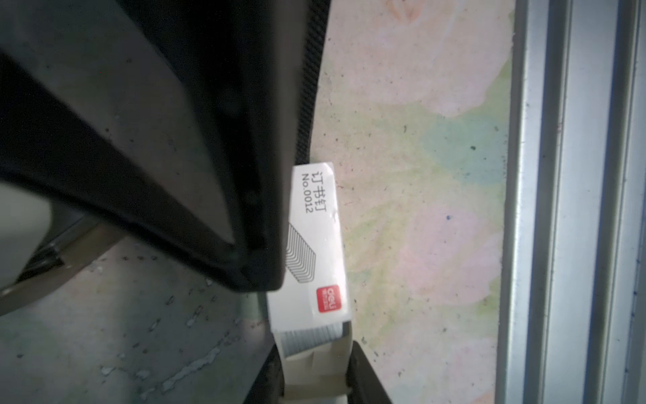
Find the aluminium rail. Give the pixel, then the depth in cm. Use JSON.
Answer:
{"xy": [560, 210], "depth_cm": 10.3}

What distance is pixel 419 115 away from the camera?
9.7cm

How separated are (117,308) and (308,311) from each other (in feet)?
0.286

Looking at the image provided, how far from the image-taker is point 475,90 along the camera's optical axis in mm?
97

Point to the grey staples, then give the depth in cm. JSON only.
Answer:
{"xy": [311, 336], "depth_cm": 8.6}

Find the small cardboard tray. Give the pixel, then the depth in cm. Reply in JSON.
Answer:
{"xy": [315, 374], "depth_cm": 8.8}

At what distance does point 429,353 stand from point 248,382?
0.085m

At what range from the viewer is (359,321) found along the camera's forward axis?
0.341ft

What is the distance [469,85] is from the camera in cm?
9.7

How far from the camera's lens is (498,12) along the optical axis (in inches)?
3.74

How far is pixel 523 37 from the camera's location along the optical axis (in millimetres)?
96

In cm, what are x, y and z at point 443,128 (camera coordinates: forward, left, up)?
(9.8, -5.6, 3.7)

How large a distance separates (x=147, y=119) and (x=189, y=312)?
7.9cm

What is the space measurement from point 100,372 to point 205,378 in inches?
1.88

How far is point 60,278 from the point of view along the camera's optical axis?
9.6 centimetres

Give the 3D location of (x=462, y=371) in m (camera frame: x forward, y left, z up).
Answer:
(0.108, -0.071, -0.067)

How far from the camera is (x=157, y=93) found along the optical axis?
3.68 inches
